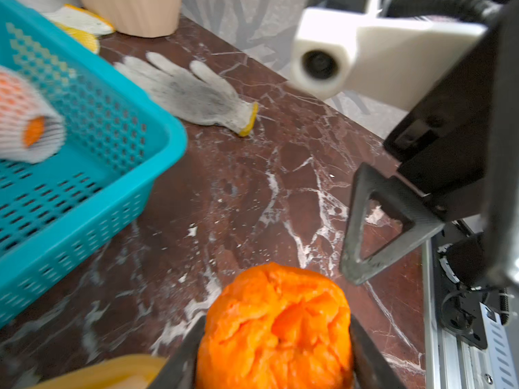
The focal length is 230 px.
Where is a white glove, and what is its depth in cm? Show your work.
Pixel: (205, 101)
Edges: (147, 59), (248, 134)
Apparent span = √((248 - 147)² + (134 - 59)²) = 126 px
True span ≈ 21.3 cm
Distance from the camera = focal length × true span / apparent span = 230 × 21.3 / 126 = 38.9 cm
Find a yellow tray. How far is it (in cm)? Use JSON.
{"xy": [116, 380], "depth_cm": 14.2}
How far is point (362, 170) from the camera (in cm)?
16.5
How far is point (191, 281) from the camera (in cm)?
23.3
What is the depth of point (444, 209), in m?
0.155
